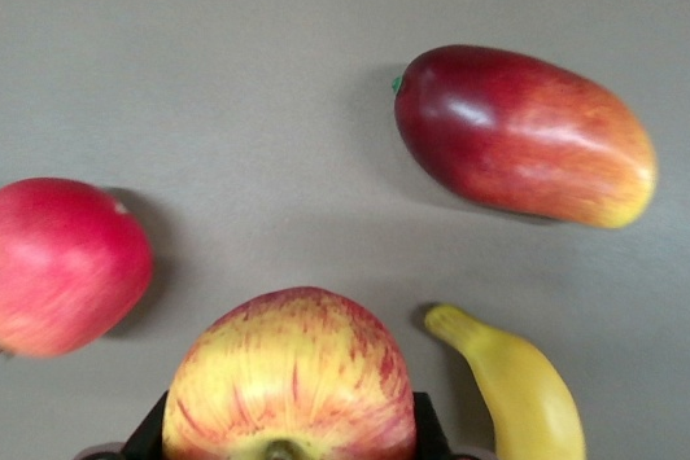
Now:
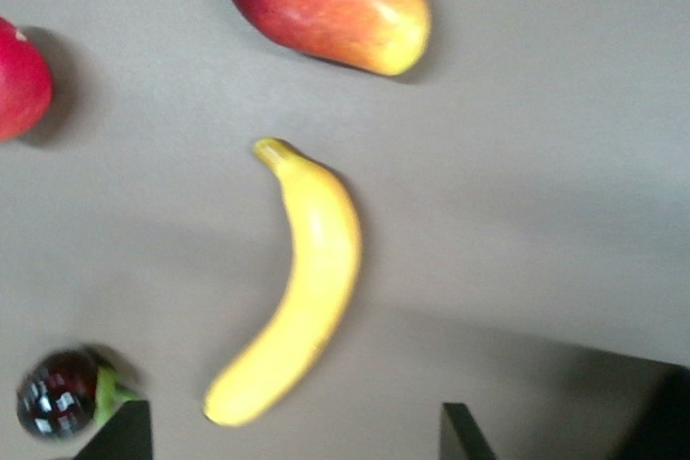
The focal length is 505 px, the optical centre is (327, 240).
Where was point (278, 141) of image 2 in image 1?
[456, 309]
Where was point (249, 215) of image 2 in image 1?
hidden
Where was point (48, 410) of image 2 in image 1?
out of view
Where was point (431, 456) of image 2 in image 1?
out of view
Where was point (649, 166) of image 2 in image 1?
out of view
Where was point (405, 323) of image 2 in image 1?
out of view
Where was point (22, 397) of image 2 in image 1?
out of view
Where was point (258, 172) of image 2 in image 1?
[424, 345]
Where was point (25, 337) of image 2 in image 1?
out of view
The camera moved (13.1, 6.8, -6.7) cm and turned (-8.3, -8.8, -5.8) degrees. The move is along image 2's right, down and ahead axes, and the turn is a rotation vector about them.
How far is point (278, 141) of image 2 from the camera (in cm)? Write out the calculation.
In image 1: (456, 309)
Lens distortion: small
Without the rotation = (456, 309) rotated by (8.3, 8.8, 5.8) degrees = (536, 254)
Parallax in x = 536 - 278 = 258 px
Pixels from centre = 536 - 327 = 209 px
Depth = (focal length · move right - pixels from centre · move ahead) / parallax = (505 · 13.1 - 209 · (-6.7)) / 258 = (6615.5 - (-1400.3)) / 258 = 8015.8 / 258 = 31.1 cm
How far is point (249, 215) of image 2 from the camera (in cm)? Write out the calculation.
In image 1: hidden, so can't triangulate
Estimated depth ≈ 33.2 cm
